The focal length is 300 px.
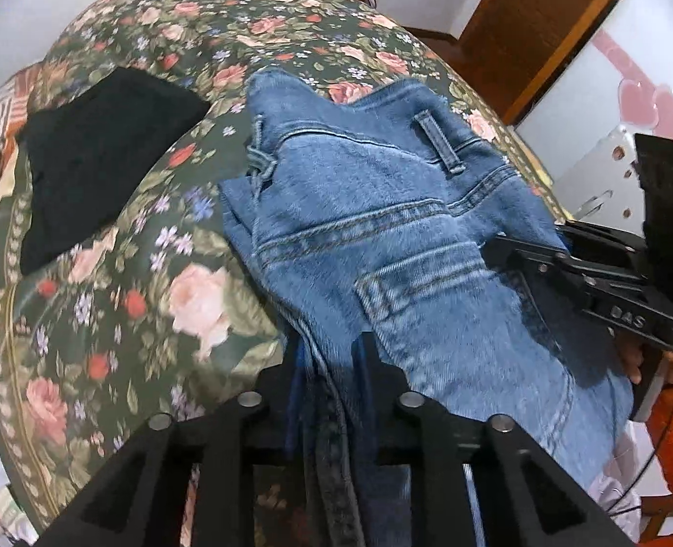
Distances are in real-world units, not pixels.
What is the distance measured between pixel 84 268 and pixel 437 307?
0.287 m

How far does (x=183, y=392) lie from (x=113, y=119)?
1.118 feet

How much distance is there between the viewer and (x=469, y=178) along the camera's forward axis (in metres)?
0.176

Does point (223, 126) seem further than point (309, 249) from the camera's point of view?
Yes

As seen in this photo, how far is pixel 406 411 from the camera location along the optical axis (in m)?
0.074

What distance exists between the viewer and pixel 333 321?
122 millimetres

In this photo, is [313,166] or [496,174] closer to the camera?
[313,166]

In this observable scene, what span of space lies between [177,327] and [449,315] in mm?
142

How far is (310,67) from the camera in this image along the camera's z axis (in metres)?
0.297

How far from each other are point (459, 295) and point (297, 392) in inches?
3.90

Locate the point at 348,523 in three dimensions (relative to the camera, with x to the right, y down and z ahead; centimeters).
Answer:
(0.5, 9.8, 8.7)

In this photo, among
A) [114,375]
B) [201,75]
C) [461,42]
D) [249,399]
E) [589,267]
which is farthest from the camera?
[461,42]

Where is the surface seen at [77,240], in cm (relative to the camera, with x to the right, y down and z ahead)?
(-24.9, -3.0, 20.5)

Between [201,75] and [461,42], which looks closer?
[201,75]

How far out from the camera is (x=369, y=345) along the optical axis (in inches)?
4.27

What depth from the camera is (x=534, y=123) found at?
3.568 feet

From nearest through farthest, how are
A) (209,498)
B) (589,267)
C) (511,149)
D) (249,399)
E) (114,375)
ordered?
(209,498), (249,399), (589,267), (114,375), (511,149)

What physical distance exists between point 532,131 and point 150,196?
1.589 m

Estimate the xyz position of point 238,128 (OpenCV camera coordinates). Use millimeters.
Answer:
(-79, -116, 212)

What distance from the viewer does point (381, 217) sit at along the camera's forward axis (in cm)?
13.8

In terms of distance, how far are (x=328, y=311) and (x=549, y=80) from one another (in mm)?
1514

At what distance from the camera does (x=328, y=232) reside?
0.416 feet

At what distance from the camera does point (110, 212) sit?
0.735ft
